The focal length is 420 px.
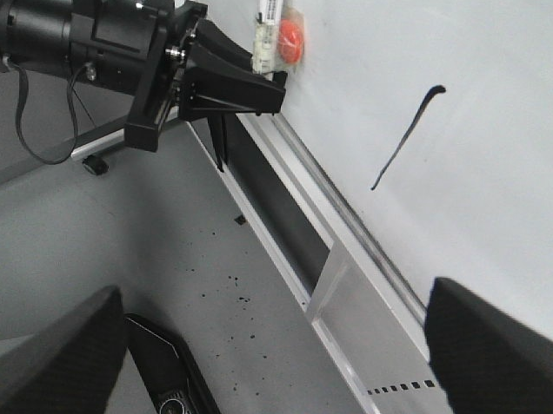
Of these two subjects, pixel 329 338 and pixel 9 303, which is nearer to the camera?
pixel 329 338

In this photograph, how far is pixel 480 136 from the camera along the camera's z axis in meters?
0.179

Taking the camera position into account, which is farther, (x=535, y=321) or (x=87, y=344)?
(x=535, y=321)

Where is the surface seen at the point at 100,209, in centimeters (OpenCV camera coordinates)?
(-50.9, 0.7, 124.2)

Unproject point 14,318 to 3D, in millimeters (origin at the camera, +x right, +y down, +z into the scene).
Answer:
(-663, 281, 1099)

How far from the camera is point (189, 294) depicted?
3.722ft

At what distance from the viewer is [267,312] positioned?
1.112 m

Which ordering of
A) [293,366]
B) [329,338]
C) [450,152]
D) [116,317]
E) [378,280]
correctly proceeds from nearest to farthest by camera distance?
[116,317] < [450,152] < [378,280] < [329,338] < [293,366]

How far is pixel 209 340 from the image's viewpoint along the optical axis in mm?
1080

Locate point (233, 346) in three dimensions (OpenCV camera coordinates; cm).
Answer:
(-10.7, 34.8, 107.3)

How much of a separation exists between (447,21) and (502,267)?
119mm

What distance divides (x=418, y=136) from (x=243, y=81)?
4.92 inches

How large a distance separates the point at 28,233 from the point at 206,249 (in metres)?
0.500

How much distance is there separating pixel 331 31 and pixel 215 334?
0.965 m

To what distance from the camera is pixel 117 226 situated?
1.219 metres

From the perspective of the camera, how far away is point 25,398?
2.59 inches

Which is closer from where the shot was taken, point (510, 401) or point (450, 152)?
point (510, 401)

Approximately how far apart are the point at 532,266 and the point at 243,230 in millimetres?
1050

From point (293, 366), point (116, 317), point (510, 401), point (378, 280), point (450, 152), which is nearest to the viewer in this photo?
point (510, 401)

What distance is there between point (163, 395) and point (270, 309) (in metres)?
0.340

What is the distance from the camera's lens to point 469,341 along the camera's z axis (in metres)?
0.084

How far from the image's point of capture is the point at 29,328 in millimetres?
1087

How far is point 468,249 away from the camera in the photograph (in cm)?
22.5
